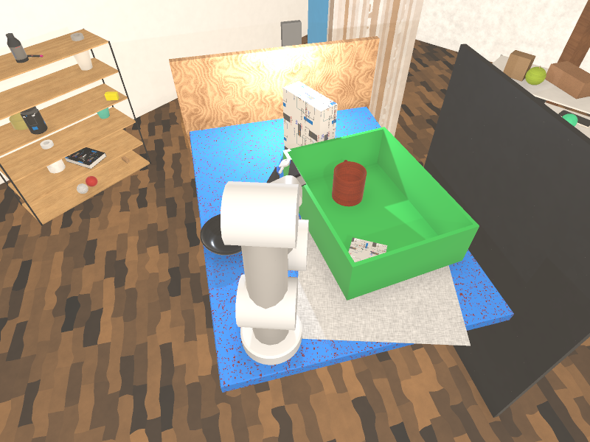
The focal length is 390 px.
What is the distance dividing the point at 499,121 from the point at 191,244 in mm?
1581

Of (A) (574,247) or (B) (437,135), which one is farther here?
(B) (437,135)

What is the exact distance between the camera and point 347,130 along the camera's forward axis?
1294mm

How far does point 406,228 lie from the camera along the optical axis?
3.251 feet

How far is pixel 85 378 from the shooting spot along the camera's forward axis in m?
1.658

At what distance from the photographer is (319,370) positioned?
1.676m

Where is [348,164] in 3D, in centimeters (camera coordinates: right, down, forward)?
(14.2, -14.9, 104.5)

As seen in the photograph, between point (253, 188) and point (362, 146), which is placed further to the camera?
point (362, 146)

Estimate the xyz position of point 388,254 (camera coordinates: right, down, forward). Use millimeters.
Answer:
(186, 67, 786)

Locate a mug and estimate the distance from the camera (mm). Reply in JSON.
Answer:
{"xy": [348, 189], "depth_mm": 1003}

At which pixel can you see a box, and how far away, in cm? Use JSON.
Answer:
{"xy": [307, 116], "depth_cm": 103.7}

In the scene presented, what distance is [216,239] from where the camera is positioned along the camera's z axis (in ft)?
3.178

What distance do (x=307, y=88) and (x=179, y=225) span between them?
4.691 feet

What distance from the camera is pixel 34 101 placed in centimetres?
195.0

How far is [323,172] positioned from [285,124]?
179mm

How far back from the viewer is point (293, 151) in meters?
1.024

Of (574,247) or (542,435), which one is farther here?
(542,435)

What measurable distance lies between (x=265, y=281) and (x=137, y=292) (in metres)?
1.548

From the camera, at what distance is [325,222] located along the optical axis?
848mm
